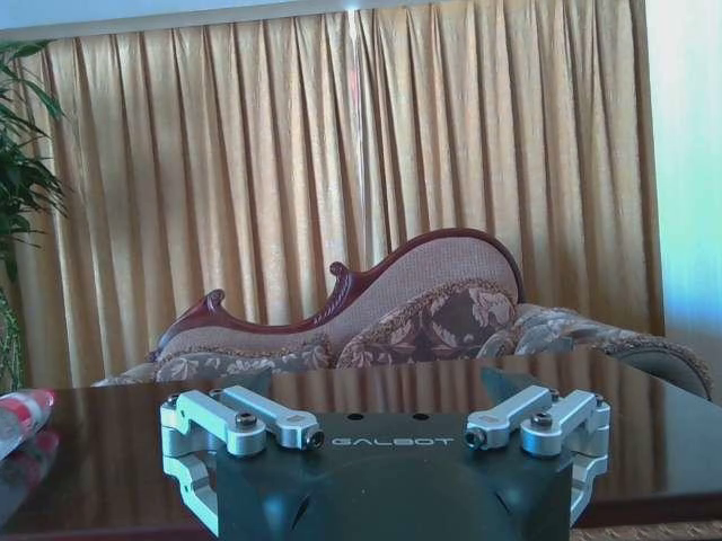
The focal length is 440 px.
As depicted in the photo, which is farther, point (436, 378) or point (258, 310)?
point (258, 310)

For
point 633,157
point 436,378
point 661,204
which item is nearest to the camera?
point 436,378

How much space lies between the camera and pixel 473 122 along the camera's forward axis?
8.198 ft

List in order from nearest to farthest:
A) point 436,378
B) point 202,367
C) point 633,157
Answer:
1. point 436,378
2. point 202,367
3. point 633,157

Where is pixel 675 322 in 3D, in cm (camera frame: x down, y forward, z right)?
(23.2, 202.9, 147.8)

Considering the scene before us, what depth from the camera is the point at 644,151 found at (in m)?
2.437

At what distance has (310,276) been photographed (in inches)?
99.15

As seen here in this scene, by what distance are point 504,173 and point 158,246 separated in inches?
79.66

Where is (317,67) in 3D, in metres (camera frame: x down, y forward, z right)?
(-1.154, 2.458, -0.216)

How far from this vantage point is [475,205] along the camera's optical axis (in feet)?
8.273

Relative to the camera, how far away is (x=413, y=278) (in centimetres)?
190.8

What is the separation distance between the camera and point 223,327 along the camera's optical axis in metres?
1.969

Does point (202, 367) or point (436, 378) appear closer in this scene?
point (436, 378)

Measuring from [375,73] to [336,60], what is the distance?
0.740ft

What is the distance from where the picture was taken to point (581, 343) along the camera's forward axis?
3.898 ft

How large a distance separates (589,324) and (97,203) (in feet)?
8.353

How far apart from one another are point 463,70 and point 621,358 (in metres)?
1.951

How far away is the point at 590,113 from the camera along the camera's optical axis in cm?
249.0

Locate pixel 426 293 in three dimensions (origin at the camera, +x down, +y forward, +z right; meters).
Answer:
(0.080, 1.723, 0.276)

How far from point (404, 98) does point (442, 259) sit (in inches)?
43.18

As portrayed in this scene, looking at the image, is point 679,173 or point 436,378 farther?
point 679,173

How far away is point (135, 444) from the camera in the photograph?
0.537m

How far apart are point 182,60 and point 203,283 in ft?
4.159
